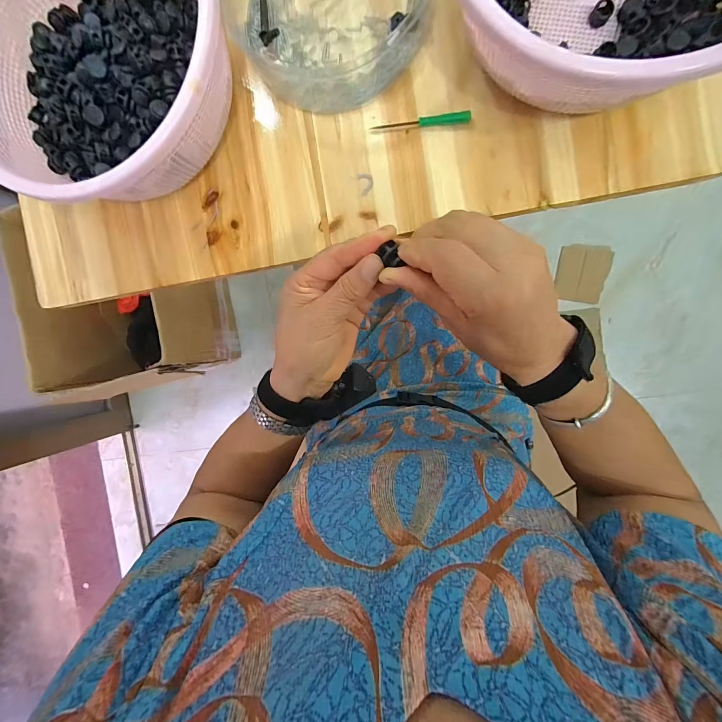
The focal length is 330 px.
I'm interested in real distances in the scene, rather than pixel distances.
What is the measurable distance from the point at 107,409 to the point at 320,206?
50.27 inches

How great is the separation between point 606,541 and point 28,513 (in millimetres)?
2158

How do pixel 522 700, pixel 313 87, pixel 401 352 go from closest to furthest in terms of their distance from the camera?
pixel 522 700, pixel 313 87, pixel 401 352

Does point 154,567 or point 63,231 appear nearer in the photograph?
point 154,567

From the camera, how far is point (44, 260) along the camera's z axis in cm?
41.5

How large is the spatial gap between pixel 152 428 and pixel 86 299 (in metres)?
1.081

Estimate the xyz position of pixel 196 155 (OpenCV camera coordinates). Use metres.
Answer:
(-0.163, -0.203, 0.326)

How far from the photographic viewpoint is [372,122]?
1.110ft

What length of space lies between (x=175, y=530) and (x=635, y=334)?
1313 mm

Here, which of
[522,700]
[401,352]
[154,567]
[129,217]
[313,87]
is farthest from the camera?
[401,352]

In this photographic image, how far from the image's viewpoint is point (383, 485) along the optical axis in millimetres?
249

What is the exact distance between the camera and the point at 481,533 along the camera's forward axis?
0.209 m

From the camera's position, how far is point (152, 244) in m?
0.392

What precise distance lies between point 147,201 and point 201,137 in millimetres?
131

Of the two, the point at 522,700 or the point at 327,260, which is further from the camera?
the point at 327,260

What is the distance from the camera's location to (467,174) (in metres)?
0.328

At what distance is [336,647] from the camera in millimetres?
158

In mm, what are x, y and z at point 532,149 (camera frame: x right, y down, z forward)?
(165, -204, 317)

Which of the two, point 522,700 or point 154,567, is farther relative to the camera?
point 154,567

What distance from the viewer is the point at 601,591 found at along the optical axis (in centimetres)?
18.9

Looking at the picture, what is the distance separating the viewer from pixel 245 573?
20.3 centimetres

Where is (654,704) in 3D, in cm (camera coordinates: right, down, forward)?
(12.6, 14.8, 14.2)

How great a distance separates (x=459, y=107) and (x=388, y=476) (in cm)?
35.5
